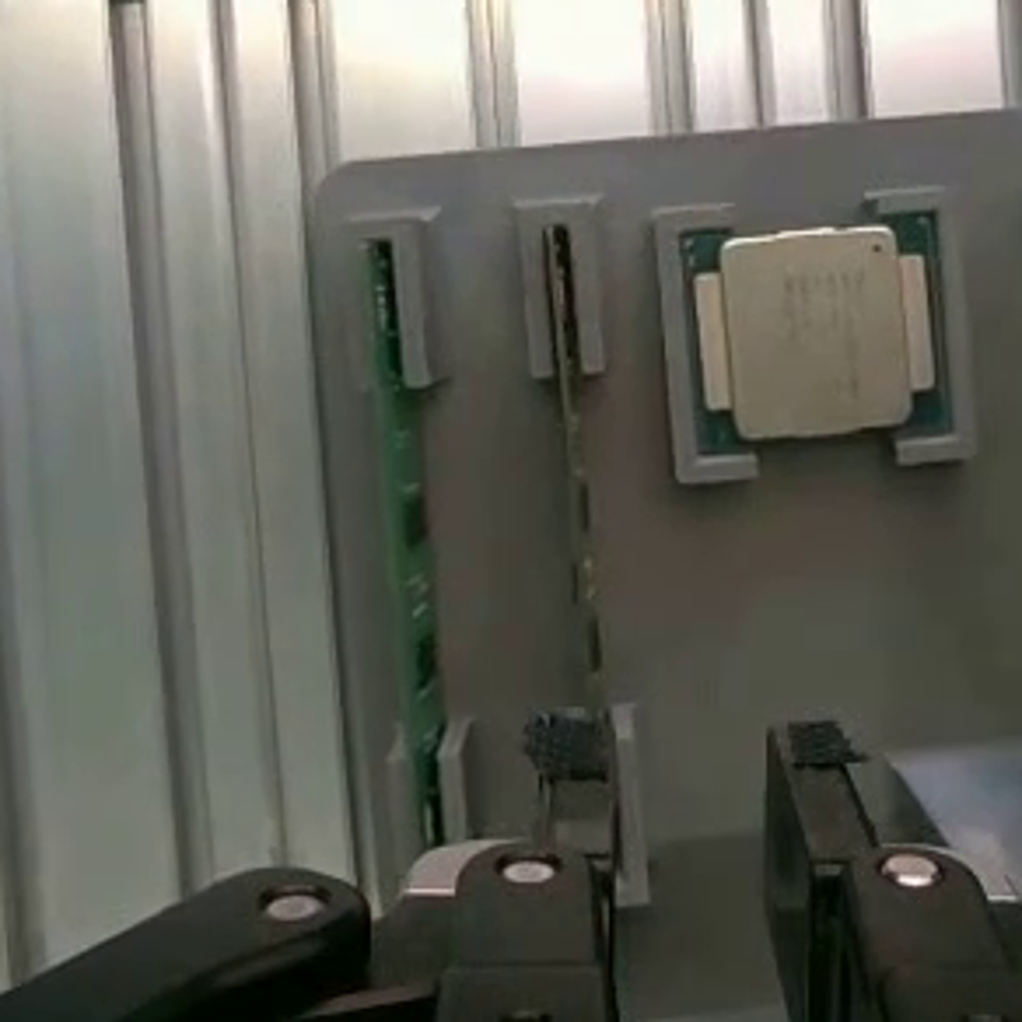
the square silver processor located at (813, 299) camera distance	29.1 cm.
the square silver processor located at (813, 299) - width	3.9 cm.
